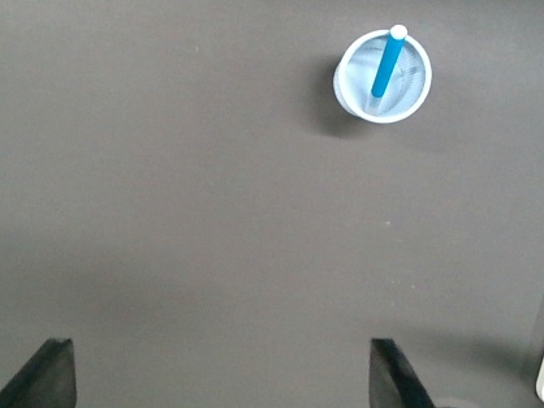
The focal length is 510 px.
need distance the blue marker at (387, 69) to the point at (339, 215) ~18.5 cm
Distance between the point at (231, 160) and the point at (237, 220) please ~7.4 cm
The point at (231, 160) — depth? ~60.4 cm
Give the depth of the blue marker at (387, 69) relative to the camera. ~51.6 cm
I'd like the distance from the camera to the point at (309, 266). ~62.7 cm
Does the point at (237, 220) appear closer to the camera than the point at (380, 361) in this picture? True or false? False
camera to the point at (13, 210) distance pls ~61.5 cm
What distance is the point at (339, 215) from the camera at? ~61.6 cm
